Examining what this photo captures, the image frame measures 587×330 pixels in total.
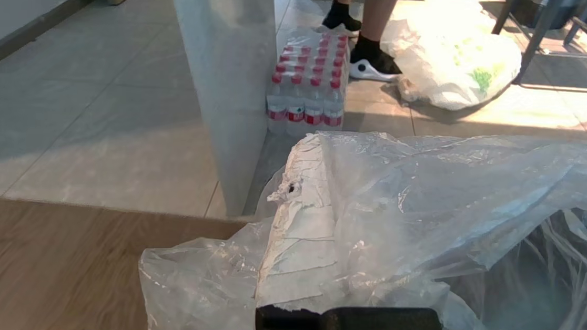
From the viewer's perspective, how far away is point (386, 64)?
1.43 metres

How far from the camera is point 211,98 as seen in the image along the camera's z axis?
0.67m

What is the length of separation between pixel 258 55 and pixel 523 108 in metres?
1.07

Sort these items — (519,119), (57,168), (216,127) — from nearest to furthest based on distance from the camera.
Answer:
(216,127) < (57,168) < (519,119)

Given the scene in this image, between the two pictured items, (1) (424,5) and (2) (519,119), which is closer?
(2) (519,119)

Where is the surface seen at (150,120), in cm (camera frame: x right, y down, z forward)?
(-53.3, -16.7, 126.6)

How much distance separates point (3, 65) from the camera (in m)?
1.56

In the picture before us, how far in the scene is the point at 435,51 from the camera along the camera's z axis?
1235mm

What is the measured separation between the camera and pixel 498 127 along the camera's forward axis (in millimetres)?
1231

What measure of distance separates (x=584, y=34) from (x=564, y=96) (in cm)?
74.4

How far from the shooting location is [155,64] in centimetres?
156.5

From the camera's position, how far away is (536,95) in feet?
4.58

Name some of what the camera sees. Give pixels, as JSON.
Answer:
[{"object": "trash bag", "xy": [434, 213]}]

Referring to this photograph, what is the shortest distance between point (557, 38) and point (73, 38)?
8.421 ft

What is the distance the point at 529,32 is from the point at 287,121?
4.766ft

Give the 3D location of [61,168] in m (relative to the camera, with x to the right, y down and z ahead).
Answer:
(-0.744, 0.013, 1.089)

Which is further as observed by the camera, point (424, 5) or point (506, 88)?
point (424, 5)

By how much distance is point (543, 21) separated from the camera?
128.7 cm
